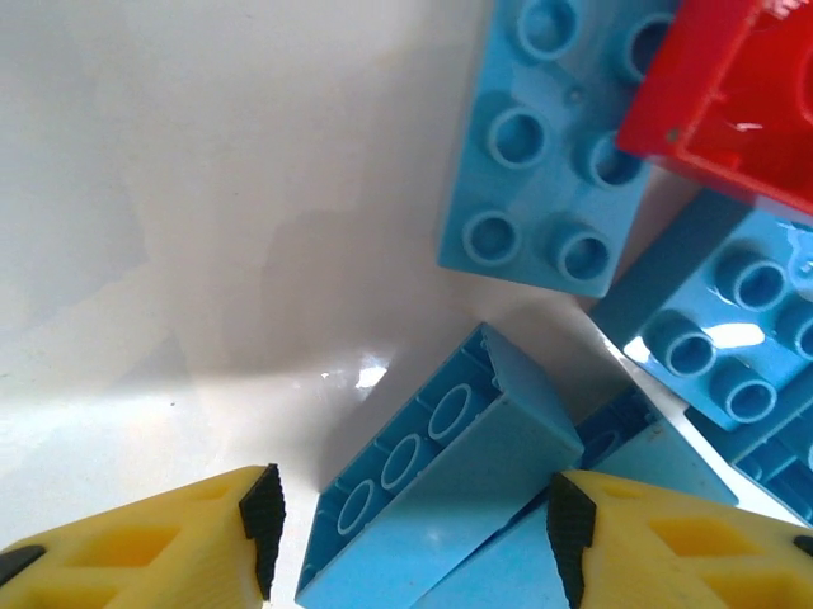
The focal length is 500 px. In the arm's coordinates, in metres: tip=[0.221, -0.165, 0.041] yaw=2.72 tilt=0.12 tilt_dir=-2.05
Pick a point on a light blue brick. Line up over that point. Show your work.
Light blue brick: at (445, 495)
Going straight down, the gripper lands at: (415, 489)
Offset right in the picture ≈ 0.005 m
Offset up in the picture ≈ 0.001 m
Picture right, in the arm's axes = (cos(yaw), sin(yaw)) = (cos(2.72), sin(2.72)) = (-0.912, 0.409)
Picture up, in the arm's axes = (-sin(yaw), cos(yaw)) = (-0.409, -0.912)
Move = offset right * picture right + offset up * picture up = 0.005 * (-0.912, 0.409) + 0.001 * (-0.409, -0.912) = (-0.005, 0.001) m
Target = tip + move = (0.221, -0.165) + (-0.005, 0.001) = (0.216, -0.164) m
Length of the move = sqrt((-0.005)^2 + 0.001^2) = 0.005 m
Lined up before moving (within 0.02 m)? 0.005 < 0.02, so yes
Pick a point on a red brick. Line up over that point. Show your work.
Red brick: at (737, 89)
Going straight down, the gripper lands at: (415, 489)
Offset right in the picture ≈ 0.037 m
Offset up in the picture ≈ 0.067 m
Picture right, in the arm's axes = (cos(yaw), sin(yaw)) = (cos(2.72), sin(2.72)) = (-0.912, 0.409)
Picture up, in the arm's axes = (-sin(yaw), cos(yaw)) = (-0.409, -0.912)
Move = offset right * picture right + offset up * picture up = 0.037 * (-0.912, 0.409) + 0.067 * (-0.409, -0.912) = (-0.061, -0.046) m
Target = tip + move = (0.221, -0.165) + (-0.061, -0.046) = (0.160, -0.211) m
Length of the move = sqrt((-0.061)^2 + (-0.046)^2) = 0.076 m
Lined up before moving (within 0.02 m)? 0.076 >= 0.02, so no
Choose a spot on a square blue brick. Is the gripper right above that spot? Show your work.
Square blue brick: at (540, 152)
Going straight down, the gripper lands at: (415, 489)
Offset right in the picture ≈ 0.019 m
Offset up in the picture ≈ 0.060 m
Picture right, in the arm's axes = (cos(yaw), sin(yaw)) = (cos(2.72), sin(2.72)) = (-0.912, 0.409)
Picture up, in the arm's axes = (-sin(yaw), cos(yaw)) = (-0.409, -0.912)
Move = offset right * picture right + offset up * picture up = 0.019 * (-0.912, 0.409) + 0.060 * (-0.409, -0.912) = (-0.042, -0.047) m
Target = tip + move = (0.221, -0.165) + (-0.042, -0.047) = (0.179, -0.212) m
Length of the move = sqrt((-0.042)^2 + (-0.047)^2) = 0.063 m
Lined up (within 0.02 m)? 0.063 >= 0.02, so no
